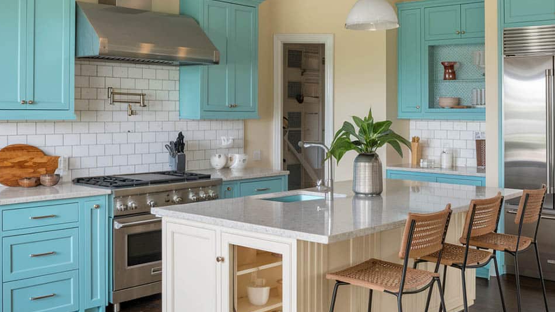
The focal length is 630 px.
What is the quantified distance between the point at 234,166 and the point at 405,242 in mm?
3343

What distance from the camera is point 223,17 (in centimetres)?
578

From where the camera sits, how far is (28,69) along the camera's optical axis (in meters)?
4.39

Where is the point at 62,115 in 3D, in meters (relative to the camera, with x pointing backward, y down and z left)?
(-4.61, -0.30, 1.56)

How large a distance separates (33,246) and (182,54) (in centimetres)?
186

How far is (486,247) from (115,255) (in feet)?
8.49

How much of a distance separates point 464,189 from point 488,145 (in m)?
1.51

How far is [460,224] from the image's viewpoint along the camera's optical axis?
169 inches

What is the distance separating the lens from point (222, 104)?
5853mm

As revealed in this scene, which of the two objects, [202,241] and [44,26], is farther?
[44,26]

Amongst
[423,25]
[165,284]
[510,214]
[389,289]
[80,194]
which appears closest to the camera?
[389,289]

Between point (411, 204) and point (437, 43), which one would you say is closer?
point (411, 204)

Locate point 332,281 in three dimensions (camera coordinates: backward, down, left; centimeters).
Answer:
(-323, 64, -28)

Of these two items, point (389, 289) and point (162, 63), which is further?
point (162, 63)

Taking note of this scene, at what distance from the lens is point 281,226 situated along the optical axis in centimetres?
290

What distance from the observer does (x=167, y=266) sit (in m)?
3.51

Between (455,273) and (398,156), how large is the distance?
8.84 feet

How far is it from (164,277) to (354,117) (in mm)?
1543

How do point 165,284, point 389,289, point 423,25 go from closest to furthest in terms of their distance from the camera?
point 389,289 < point 165,284 < point 423,25

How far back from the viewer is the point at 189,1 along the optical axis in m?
5.65

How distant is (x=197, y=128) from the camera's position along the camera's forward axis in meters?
6.04

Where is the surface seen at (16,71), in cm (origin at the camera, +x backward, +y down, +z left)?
(-434, -58, 178)

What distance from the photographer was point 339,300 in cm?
331
